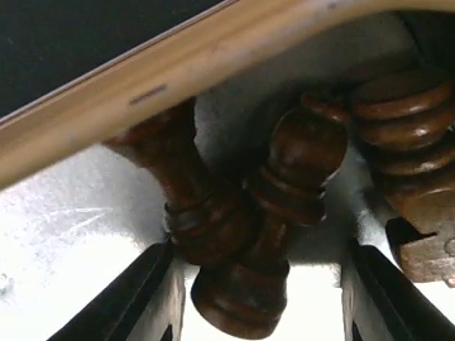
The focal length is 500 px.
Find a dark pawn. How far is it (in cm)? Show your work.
Location: (239, 294)
Opposite edges: (222, 329), (335, 103)
Size in pixels = sqrt((335 - 222)^2 + (329 - 103)^2) = 253 px
Real size: about 4.3 cm
Depth = focal length * real size / size in pixels = 500 * 4.3 / 253 = 8.5 cm
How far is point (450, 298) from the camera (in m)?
0.10
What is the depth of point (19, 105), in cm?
9.4
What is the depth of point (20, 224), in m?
0.10
